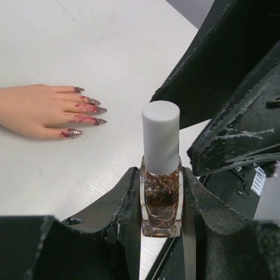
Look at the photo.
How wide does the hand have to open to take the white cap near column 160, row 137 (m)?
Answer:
Roughly 0.015 m
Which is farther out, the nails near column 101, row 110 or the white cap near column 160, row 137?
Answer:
The nails
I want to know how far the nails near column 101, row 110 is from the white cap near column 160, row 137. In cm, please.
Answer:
Roughly 38.6 cm
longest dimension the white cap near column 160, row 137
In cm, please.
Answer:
Roughly 3.3 cm
